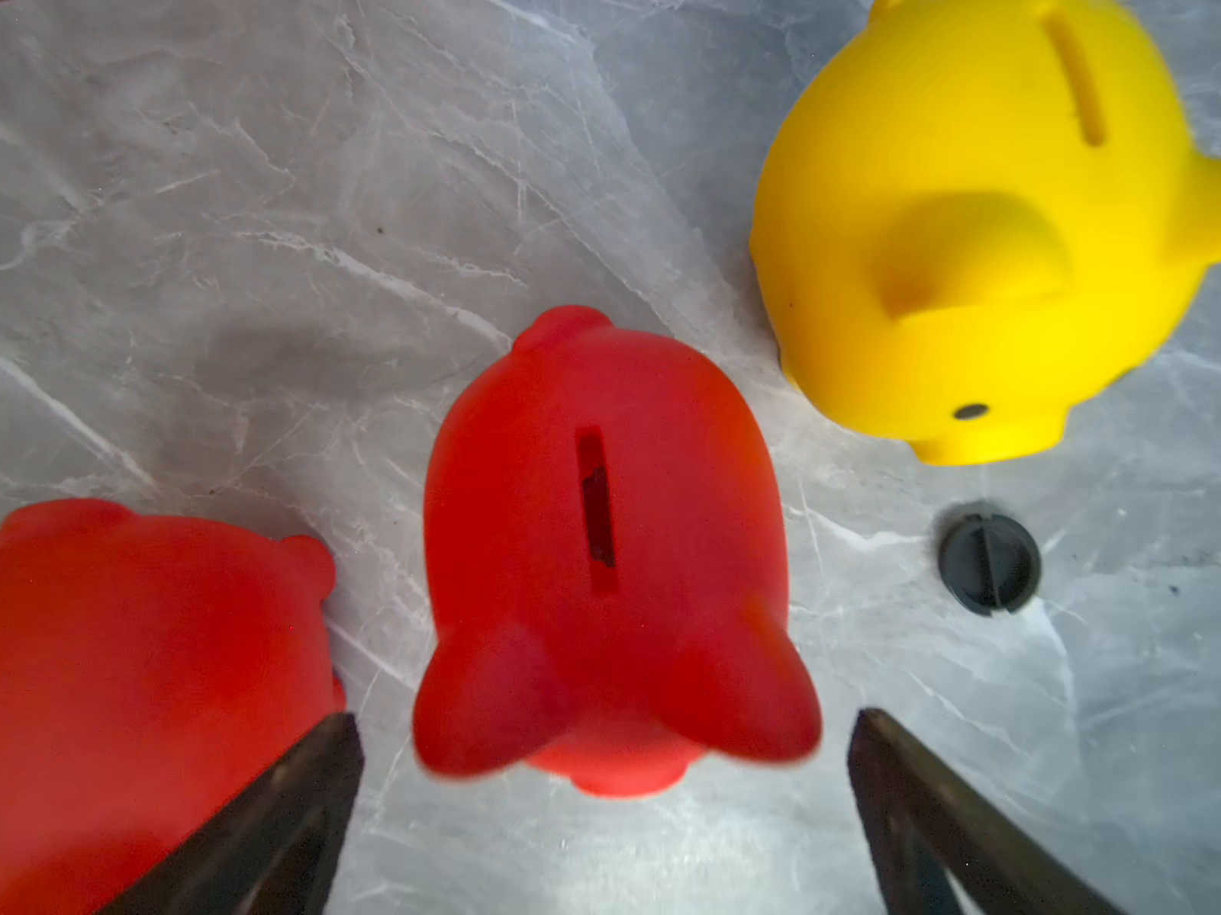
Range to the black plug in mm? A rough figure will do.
Around 193mm
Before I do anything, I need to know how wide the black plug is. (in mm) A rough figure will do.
Around 36mm
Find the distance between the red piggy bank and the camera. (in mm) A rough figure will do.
Around 105mm
